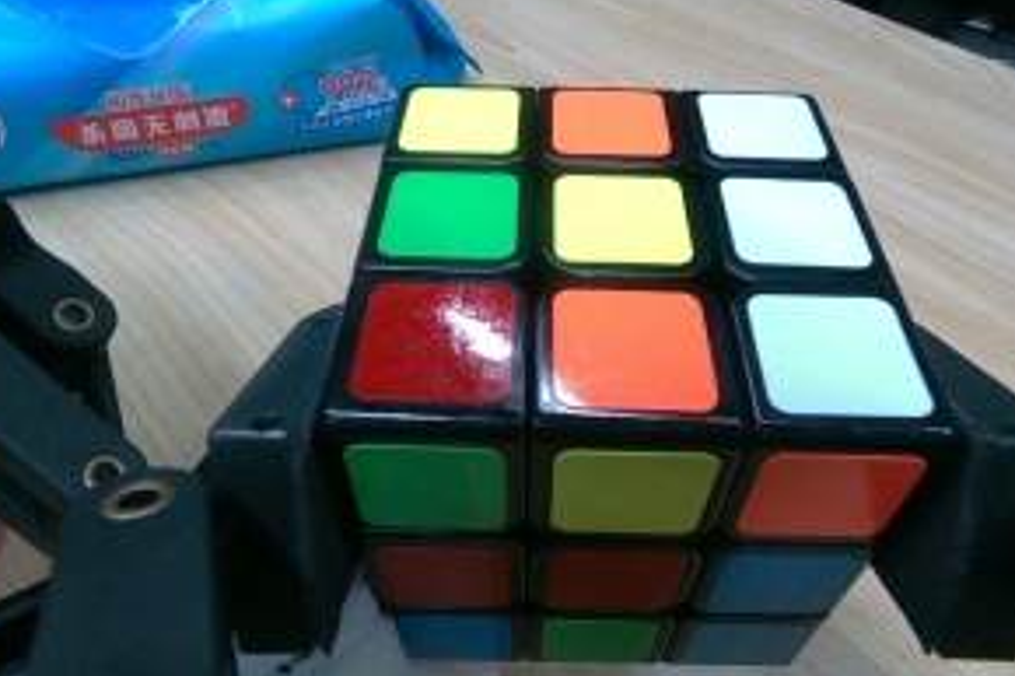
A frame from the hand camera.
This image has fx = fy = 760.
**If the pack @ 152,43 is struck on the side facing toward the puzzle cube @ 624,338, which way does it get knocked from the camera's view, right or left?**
Left

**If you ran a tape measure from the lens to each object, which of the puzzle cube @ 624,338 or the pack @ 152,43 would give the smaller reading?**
The puzzle cube

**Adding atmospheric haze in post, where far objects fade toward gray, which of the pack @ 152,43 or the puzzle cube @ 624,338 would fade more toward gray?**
The pack

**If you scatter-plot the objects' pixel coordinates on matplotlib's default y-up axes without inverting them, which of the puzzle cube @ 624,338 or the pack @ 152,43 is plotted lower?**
The pack

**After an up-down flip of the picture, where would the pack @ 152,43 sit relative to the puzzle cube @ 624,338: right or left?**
Left

